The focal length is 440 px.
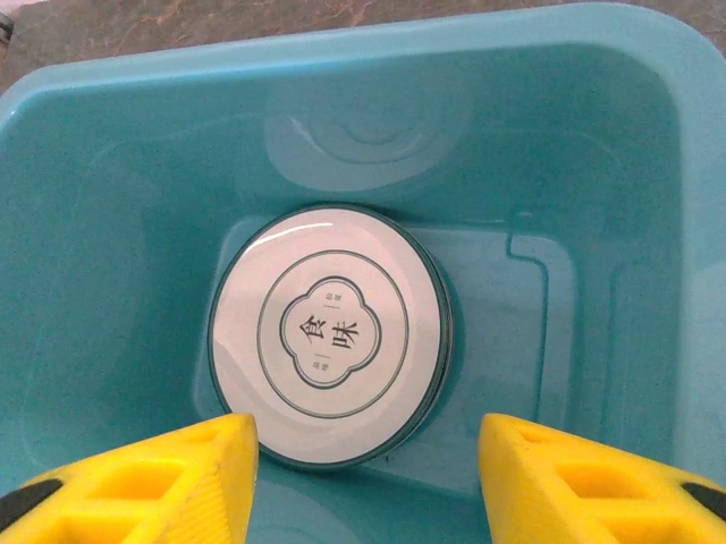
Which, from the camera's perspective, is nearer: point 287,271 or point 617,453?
point 617,453

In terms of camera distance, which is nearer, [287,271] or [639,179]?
[639,179]

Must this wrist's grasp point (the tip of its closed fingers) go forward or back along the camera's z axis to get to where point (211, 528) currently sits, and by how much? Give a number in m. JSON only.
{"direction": "back", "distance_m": 0.025}

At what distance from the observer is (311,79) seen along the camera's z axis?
0.177m

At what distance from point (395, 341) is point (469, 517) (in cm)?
11.3

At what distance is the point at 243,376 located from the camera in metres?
0.321

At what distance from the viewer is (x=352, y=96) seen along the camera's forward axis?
0.184 m

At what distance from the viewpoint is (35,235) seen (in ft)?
0.829

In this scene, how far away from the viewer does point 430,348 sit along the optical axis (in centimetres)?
27.5

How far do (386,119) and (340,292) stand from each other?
14.9 cm

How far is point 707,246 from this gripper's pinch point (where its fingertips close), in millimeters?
97

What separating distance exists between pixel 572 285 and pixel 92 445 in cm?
32.0

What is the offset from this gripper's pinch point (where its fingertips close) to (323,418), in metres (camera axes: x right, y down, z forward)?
(-0.030, 0.067, 0.207)

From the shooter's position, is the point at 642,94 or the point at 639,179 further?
the point at 639,179

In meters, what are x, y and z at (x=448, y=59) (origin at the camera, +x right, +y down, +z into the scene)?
(0.028, -0.072, 0.151)

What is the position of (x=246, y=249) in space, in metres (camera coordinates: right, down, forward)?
(-0.091, -0.014, 0.335)

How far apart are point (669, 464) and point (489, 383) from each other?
18.4 cm

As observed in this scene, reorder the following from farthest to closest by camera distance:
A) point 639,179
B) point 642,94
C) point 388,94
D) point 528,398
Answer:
point 528,398 > point 388,94 > point 639,179 > point 642,94

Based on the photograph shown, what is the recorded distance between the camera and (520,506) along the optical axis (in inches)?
2.79

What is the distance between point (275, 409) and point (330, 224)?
0.137 meters

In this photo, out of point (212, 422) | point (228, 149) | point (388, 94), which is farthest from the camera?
point (228, 149)

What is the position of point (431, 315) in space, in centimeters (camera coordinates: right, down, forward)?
(4.0, 3.0, 27.9)

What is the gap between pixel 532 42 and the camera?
138mm

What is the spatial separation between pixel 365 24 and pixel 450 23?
10.87 inches

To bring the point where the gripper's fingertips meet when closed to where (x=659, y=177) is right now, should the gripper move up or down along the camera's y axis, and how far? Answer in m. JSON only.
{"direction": "up", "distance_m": 0.063}

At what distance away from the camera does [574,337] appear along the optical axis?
27.6 centimetres

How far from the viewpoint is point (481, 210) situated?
287 mm
